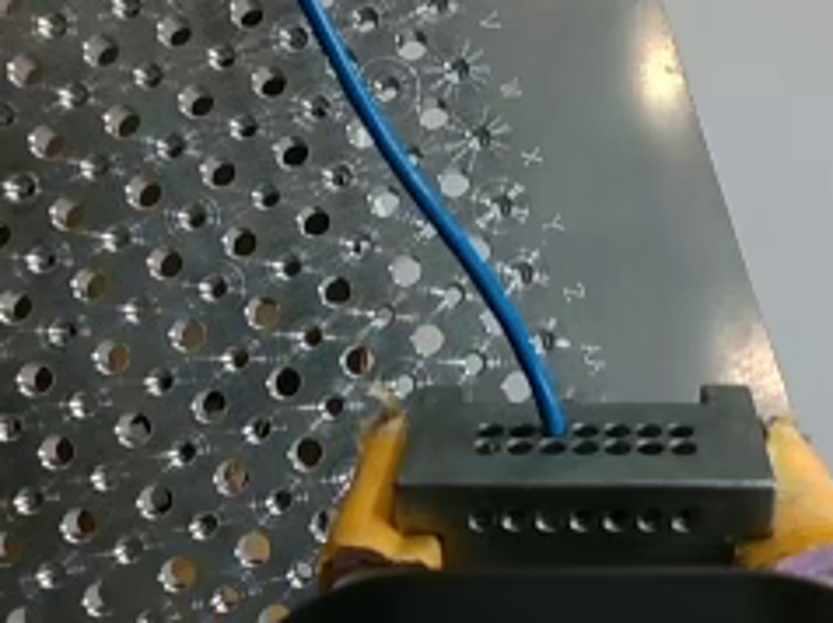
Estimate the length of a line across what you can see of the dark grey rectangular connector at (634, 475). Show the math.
Real span: about 3.7 cm
Edge pixels: (400, 479), (771, 474)
Span in the image = sqrt((771 - 400)^2 + (479 - 474)^2) = 371 px
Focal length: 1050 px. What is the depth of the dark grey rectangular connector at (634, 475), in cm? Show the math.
Depth = focal length * real span / span in the image = 1050 * 3.7 / 371 = 10.5 cm
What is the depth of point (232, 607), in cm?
27.8
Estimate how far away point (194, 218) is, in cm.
28.7
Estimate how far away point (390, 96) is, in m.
0.296
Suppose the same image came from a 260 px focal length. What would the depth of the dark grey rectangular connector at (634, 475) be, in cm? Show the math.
Depth = focal length * real span / span in the image = 260 * 3.7 / 371 = 2.6 cm
